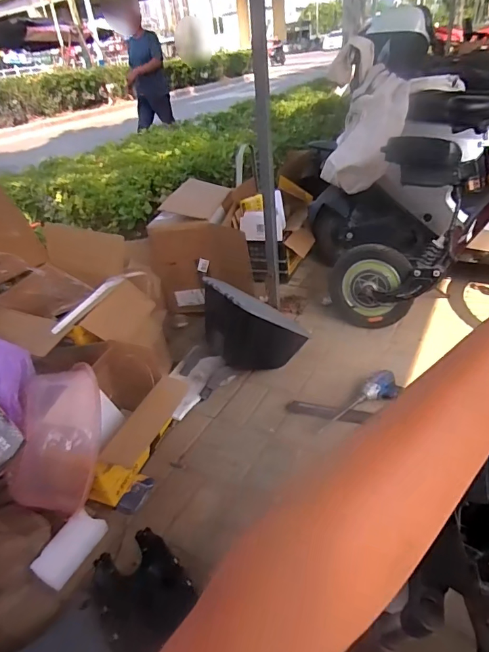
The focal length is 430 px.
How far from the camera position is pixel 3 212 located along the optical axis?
134.6 cm

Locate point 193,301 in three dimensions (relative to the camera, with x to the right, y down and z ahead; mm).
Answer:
(-226, -109, 1892)

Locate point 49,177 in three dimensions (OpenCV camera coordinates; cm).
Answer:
(-107.2, -81.2, 234.6)

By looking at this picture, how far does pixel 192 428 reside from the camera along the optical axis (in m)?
1.304

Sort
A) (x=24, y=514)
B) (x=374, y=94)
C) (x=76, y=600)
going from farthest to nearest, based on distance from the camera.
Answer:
(x=374, y=94)
(x=24, y=514)
(x=76, y=600)

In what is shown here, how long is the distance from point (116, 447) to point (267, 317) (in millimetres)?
621

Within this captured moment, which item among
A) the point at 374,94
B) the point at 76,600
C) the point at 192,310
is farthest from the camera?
the point at 192,310

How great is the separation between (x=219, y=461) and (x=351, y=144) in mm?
1257

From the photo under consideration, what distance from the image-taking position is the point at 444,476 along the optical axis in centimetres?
24.9

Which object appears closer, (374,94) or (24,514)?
(24,514)

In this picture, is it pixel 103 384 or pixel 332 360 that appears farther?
pixel 332 360

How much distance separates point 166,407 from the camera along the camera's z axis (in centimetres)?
110.4

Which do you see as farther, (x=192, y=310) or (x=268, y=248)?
(x=192, y=310)

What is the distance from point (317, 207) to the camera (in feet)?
6.498

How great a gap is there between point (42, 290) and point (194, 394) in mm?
597

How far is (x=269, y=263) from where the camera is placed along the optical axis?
1.697m

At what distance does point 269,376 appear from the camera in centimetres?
145.4

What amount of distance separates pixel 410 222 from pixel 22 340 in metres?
1.561

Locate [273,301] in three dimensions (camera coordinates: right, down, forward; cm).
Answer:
(12.5, -10.2, 182.0)

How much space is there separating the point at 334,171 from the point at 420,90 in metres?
0.396

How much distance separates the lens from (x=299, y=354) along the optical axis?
1516 mm

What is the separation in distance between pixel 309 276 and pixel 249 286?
0.467 meters

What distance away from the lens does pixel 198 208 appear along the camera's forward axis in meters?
1.823
